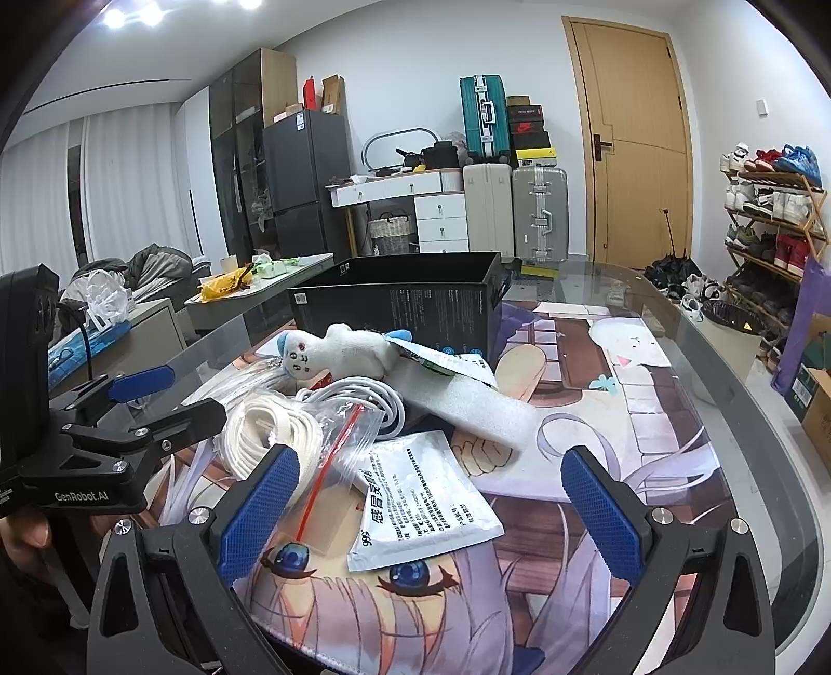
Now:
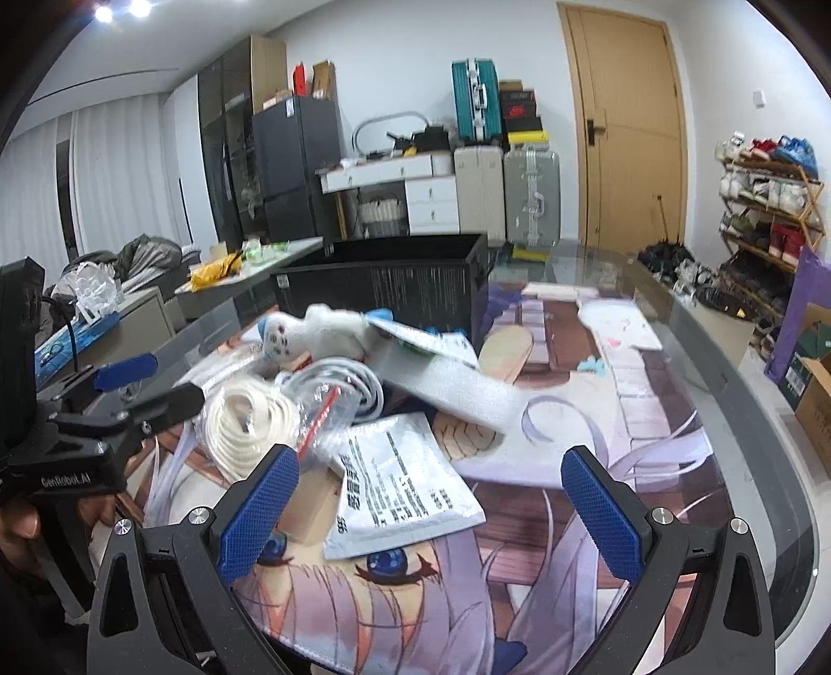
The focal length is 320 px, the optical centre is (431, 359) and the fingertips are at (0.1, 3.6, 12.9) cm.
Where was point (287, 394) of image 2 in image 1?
[309, 411]
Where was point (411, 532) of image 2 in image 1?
[433, 546]
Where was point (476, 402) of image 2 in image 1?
[494, 421]
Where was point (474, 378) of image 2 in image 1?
[493, 398]
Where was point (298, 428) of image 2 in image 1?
[322, 445]
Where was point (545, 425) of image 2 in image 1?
[560, 442]
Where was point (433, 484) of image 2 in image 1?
[454, 499]
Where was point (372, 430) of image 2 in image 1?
[393, 447]
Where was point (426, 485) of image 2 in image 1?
[447, 500]
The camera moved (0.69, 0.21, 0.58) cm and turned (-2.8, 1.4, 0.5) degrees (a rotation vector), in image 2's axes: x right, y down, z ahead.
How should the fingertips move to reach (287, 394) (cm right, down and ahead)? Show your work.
In image 1: (309, 411)
Lens distortion: too large to triangulate
Depth by eye ≈ 16.7 cm
Right of the camera ≈ -8.1 cm
Down from the camera ≈ 2.0 cm
Offset = (right, down, depth) − fingertips = (-8.1, 2.0, 16.7) − (0.1, 3.6, 12.9) = (-8.2, -1.6, 3.8) cm
If I closed now, would that point be between the fingertips? no
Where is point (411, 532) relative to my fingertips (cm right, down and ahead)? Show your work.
In image 1: (433, 546)
Lens distortion: too large to triangulate
Depth by eye ≈ 11.9 cm
Right of the camera ≈ -0.8 cm
Down from the camera ≈ 7.2 cm
Offset = (right, down, depth) − fingertips = (-0.8, 7.2, 11.9) − (0.1, 3.6, 12.9) = (-0.9, 3.6, -1.0) cm
If I closed now, would that point be between the fingertips? no
